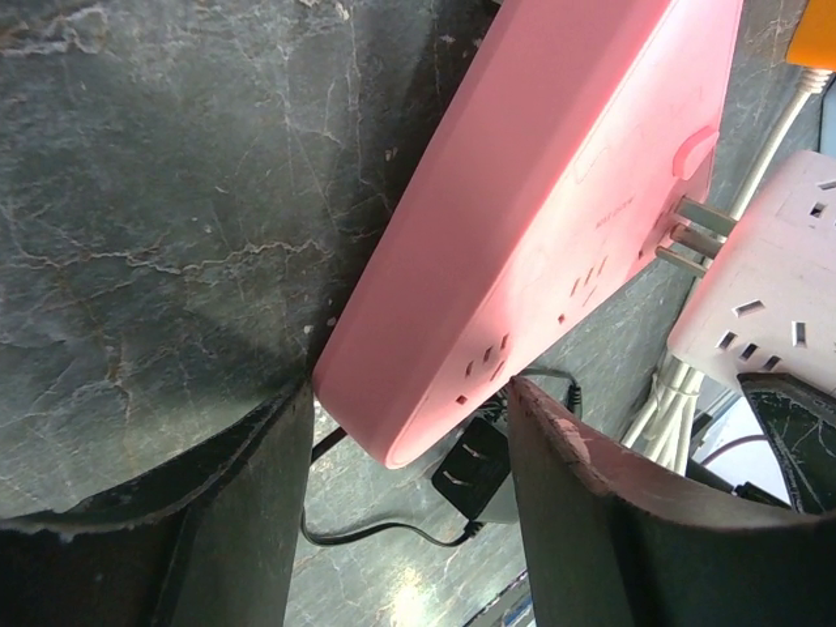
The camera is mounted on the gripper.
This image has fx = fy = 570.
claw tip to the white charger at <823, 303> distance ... 0.110 metres.
